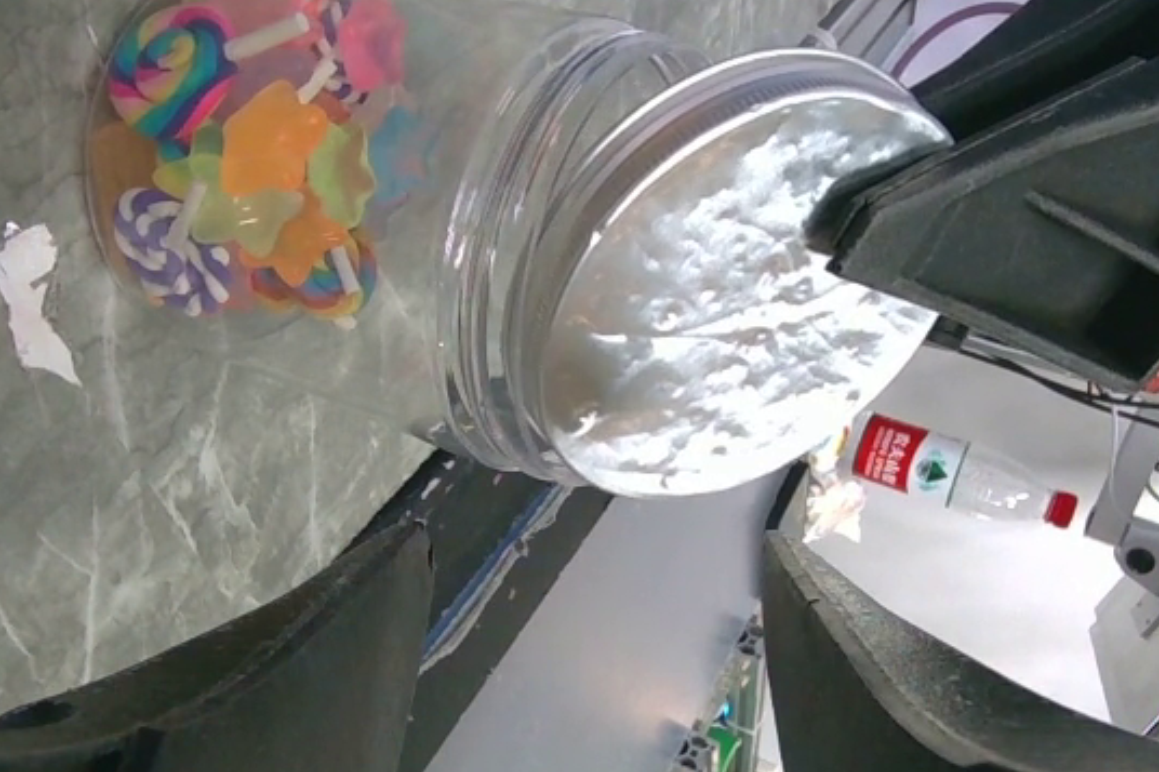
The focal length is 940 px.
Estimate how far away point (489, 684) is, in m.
0.398
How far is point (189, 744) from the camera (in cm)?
7.0
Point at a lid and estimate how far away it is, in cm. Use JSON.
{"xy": [705, 357], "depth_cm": 15.3}
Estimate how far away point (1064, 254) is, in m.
0.168
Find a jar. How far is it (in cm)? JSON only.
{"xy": [453, 197], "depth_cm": 14.1}
